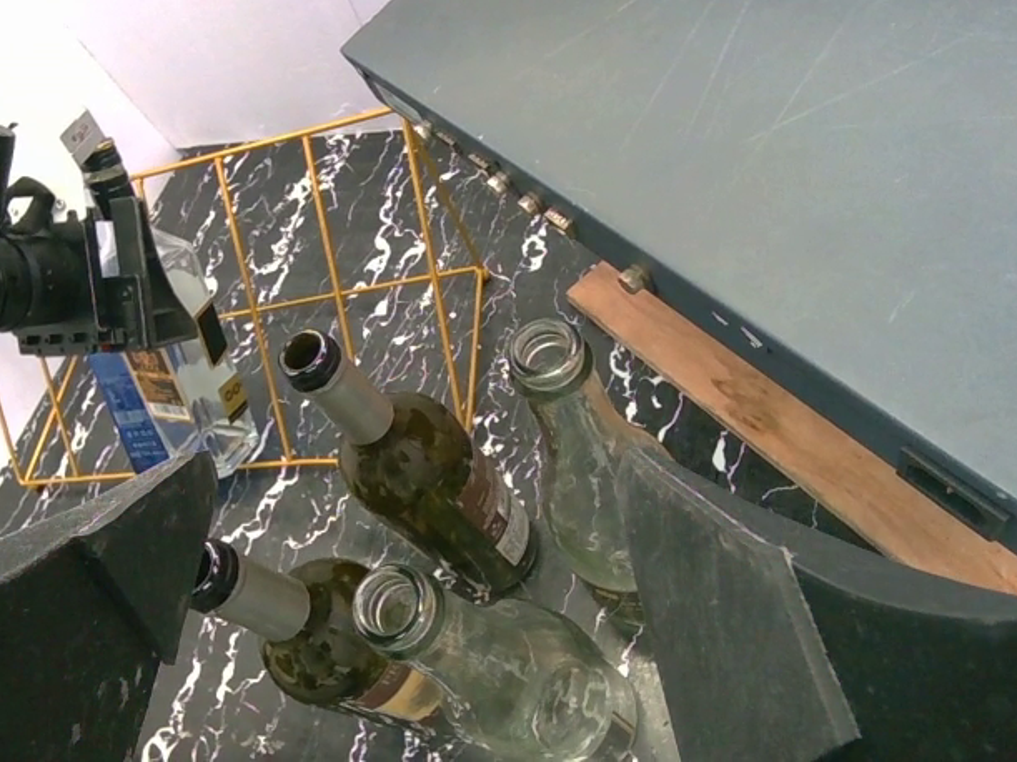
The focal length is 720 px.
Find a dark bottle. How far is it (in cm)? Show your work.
Pixel: (327, 669)
Edges: (307, 702), (344, 560)
Apparent size = √((344 - 307)² + (702 - 560)²) = 147 px
Physical size ≈ 7.1 cm
Depth = focal length × physical size / apparent size = 720 × 7.1 / 147 = 34.8 cm
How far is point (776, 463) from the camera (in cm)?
49.8
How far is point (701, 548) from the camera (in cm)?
10.6
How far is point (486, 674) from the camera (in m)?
0.28
